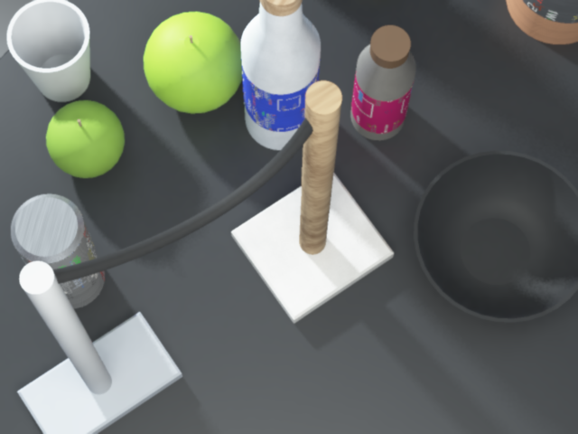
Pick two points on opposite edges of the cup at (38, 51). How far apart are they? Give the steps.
Physical span ≈ 6.2 cm
Edges: (10, 51), (88, 51)
Apparent span = 88 − 10 = 78 px
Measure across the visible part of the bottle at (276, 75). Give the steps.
Physical span ≈ 5.7 cm
Edges: (243, 75), (318, 75)
Apparent span = 318 − 243 = 75 px
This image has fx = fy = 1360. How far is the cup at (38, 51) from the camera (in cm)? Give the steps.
Distance = focal length × physical span ÷ apparent span = 1360 × 6.2 ÷ 78 = 108.1 cm
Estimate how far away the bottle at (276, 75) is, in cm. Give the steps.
Distance = focal length × physical span ÷ apparent span = 1360 × 5.7 ÷ 75 = 103.4 cm
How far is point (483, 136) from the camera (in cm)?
115.0
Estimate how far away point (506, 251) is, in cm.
111.3
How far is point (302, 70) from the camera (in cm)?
101.2
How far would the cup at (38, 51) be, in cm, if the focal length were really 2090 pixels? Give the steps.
Distance = focal length × physical span ÷ apparent span = 2090 × 6.2 ÷ 78 = 166.1 cm
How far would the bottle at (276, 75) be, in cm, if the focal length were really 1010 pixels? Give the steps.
Distance = focal length × physical span ÷ apparent span = 1010 × 5.7 ÷ 75 = 76.8 cm
